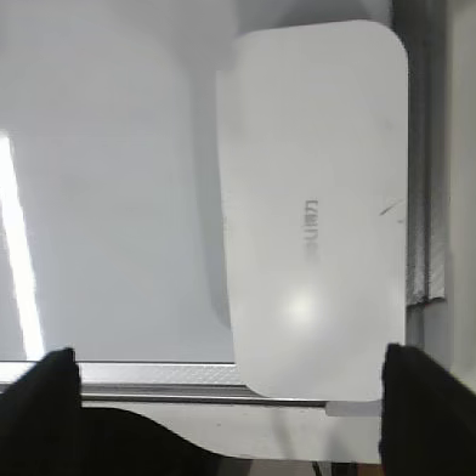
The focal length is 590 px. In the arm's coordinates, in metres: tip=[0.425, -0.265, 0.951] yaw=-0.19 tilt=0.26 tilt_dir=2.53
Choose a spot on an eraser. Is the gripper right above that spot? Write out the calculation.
Eraser: at (316, 211)
Going straight down, the gripper lands at: (284, 256)
Offset right in the image ≈ 0.010 m
Offset up in the image ≈ 0.016 m
Image right, in the arm's axes = (cos(yaw), sin(yaw)) = (cos(-0.19), sin(-0.19)) = (0.982, -0.189)
Image up, in the arm's axes = (-sin(yaw), cos(yaw)) = (0.189, 0.982)
Move = offset right × image right + offset up × image up = 0.010 × (0.982, -0.189) + 0.016 × (0.189, 0.982) = (0.013, 0.014) m
New position = tip + move = (0.425, -0.265) + (0.013, 0.014) = (0.438, -0.251) m
Length of the move = √(0.013² + 0.014²) = 0.019 m
Lined up (within 0.02 m)? 0.019 < 0.02, so yes
